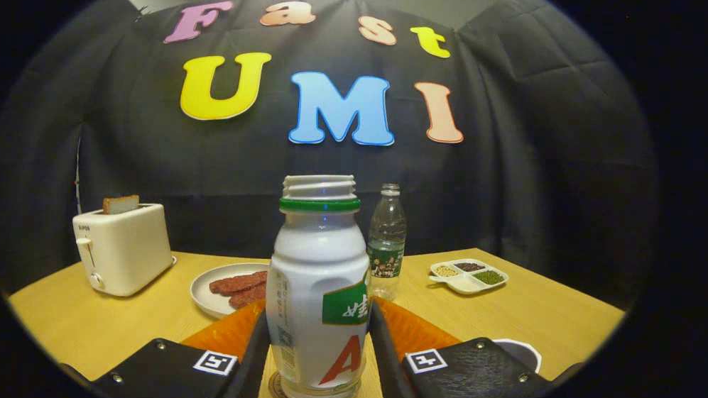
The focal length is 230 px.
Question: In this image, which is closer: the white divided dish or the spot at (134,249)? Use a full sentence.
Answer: Between the white divided dish and the spot at (134,249), the one more in the foreground is the spot at (134,249).

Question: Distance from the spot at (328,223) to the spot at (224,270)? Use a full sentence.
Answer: The estimated distance from the spot at (328,223) to the spot at (224,270) is 36.3 centimeters.

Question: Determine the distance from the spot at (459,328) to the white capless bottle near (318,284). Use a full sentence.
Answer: The real-world distance between the spot at (459,328) and the white capless bottle near (318,284) is approximately 29.9 centimeters.

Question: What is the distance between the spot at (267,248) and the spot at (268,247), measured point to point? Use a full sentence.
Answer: From the spot at (267,248) to the spot at (268,247) it is 0.3 centimeters.

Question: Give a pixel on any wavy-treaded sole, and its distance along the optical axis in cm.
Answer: No wavy-treaded sole in view, so I can't say.

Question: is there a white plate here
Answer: yep

